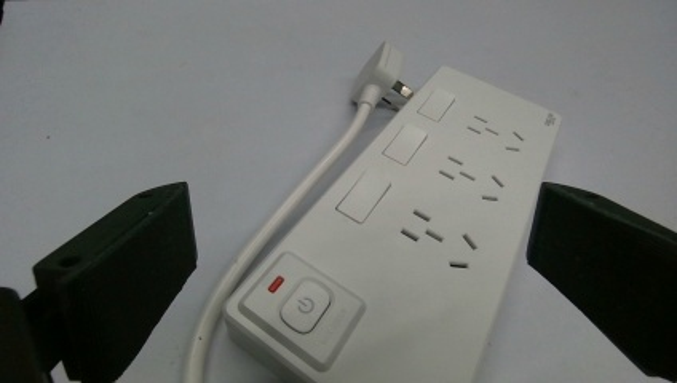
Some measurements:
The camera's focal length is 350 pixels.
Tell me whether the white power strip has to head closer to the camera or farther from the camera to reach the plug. farther
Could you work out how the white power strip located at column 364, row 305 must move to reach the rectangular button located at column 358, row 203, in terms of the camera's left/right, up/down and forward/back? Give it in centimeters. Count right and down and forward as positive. -0.1, -3.7, 2.9
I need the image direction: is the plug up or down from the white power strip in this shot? up
